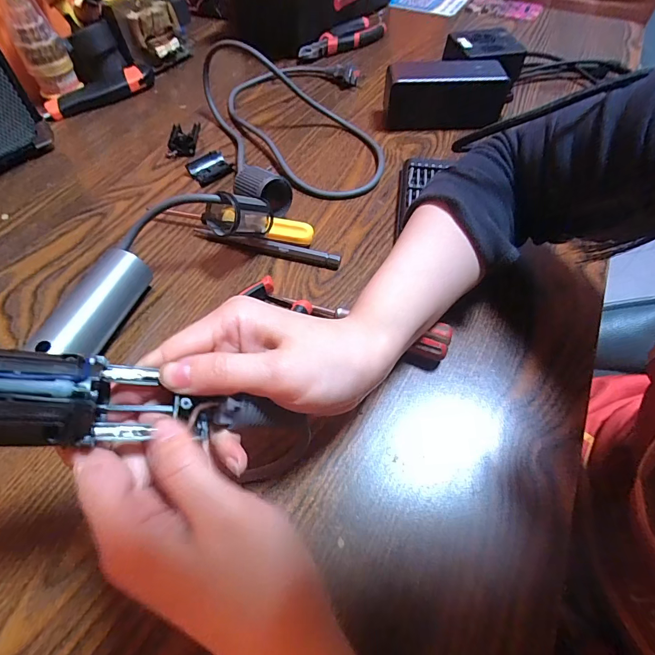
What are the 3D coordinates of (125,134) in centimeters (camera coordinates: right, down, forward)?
(-24.0, -22.8, 46.0)

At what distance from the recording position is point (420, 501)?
23.2cm

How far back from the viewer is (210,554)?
0.133 metres

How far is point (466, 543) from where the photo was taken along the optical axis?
22.0 cm

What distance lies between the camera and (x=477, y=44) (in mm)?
465

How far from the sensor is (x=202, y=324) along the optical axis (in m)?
0.182

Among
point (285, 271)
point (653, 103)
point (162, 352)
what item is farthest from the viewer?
point (285, 271)

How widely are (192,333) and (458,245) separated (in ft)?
0.573

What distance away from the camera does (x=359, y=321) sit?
209 mm

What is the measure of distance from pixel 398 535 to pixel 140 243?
1.042 feet

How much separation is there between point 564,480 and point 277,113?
1.572 feet

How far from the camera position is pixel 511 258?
26.0 cm

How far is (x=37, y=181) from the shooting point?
40.3 cm

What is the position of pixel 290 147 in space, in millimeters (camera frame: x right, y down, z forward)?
(-43, -204, 442)

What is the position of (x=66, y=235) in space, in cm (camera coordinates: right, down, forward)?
(-24.3, -8.5, 36.0)

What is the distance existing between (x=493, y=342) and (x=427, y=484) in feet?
0.394

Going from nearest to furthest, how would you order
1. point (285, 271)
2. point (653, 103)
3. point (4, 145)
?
point (653, 103) < point (285, 271) < point (4, 145)

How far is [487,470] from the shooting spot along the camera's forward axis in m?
0.242

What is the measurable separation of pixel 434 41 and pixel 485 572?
0.684m

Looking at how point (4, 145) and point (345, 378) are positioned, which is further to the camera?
point (4, 145)

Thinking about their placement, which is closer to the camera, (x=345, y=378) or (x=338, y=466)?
(x=345, y=378)

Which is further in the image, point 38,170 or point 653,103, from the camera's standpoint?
point 38,170

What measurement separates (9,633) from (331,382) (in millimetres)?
206
